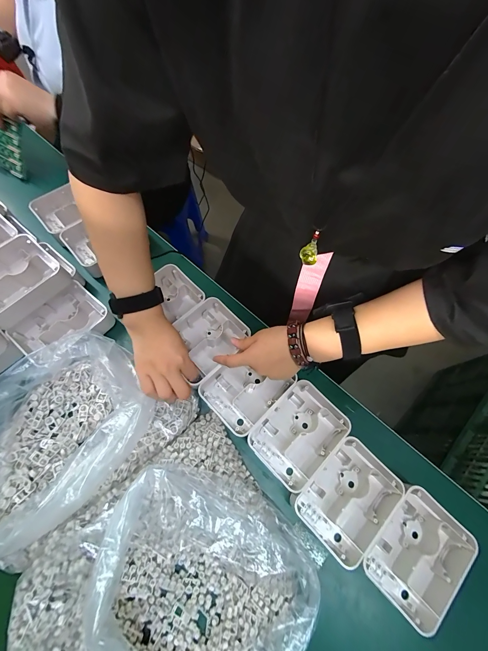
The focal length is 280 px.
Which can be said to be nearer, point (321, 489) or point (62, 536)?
point (62, 536)

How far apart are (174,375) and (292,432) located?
198 millimetres

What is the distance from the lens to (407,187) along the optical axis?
18.4 centimetres

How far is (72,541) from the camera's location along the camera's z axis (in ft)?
1.02

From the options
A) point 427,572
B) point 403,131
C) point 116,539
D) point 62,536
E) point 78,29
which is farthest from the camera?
point 427,572

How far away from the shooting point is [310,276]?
1.249 ft

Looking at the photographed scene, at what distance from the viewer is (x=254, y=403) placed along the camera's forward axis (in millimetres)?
434

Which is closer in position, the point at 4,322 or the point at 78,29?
the point at 78,29

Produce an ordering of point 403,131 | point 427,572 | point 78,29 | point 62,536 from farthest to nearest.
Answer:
point 427,572
point 62,536
point 78,29
point 403,131

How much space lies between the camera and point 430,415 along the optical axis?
98.4cm

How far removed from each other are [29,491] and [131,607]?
183 millimetres

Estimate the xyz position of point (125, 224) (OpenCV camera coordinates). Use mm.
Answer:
(-143, -123, 334)

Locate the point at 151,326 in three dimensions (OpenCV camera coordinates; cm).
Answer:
(-12.2, 0.2, 36.3)

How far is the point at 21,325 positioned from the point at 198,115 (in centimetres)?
40.2

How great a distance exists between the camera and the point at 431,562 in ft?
1.19

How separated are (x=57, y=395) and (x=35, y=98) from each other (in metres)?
0.51

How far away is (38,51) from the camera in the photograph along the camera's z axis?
565 millimetres

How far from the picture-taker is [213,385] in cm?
43.9

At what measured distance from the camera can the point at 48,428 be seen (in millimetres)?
392

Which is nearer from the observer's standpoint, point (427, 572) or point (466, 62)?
point (466, 62)

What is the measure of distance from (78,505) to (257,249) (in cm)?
39.2

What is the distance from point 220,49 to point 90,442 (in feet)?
1.29

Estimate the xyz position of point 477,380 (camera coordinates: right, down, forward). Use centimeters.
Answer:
(78.1, 18.5, 92.1)
